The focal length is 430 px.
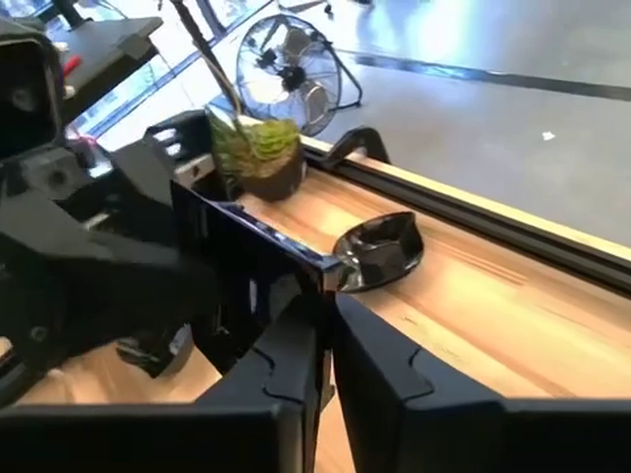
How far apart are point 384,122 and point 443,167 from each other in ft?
1.574

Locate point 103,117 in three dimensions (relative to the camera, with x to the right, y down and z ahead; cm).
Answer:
(-159.0, -88.9, 307.1)

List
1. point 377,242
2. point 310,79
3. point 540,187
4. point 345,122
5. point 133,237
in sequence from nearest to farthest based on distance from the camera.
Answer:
point 133,237 < point 377,242 < point 540,187 < point 310,79 < point 345,122

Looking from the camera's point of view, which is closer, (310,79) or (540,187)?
(540,187)

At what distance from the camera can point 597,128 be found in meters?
1.586

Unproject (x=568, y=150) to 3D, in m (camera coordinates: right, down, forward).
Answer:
(0.893, -0.305, 1.564)

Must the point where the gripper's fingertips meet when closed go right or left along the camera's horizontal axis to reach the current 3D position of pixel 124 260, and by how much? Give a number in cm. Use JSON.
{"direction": "left", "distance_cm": 5.9}

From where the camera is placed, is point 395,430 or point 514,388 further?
point 514,388

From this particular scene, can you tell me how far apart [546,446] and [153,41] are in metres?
1.030

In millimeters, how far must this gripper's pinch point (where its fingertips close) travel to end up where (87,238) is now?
79

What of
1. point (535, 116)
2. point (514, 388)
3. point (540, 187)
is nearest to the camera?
point (514, 388)

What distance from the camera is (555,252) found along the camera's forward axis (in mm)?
364

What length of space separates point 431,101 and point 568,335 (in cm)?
190.6

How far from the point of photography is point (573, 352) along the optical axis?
0.321 m

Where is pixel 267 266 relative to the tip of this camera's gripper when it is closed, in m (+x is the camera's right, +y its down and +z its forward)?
(-0.016, -0.011, 0.003)

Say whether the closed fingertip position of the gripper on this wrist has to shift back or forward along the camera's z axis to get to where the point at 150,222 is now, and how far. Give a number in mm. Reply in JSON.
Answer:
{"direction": "forward", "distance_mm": 51}

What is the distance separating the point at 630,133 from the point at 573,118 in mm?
198

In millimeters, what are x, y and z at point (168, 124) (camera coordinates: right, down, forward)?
(-70, -54, 199)

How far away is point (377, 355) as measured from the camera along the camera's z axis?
0.072m

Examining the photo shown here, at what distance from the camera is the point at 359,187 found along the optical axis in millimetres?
522

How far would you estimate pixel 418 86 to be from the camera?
217.8 cm

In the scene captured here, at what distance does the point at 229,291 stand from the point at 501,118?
6.301 ft

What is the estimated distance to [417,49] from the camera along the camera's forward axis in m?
2.417

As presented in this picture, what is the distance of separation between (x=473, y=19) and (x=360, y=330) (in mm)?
2747

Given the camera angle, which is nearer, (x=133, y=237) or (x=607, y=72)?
(x=133, y=237)

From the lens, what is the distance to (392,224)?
430mm

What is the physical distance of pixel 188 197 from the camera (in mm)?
134
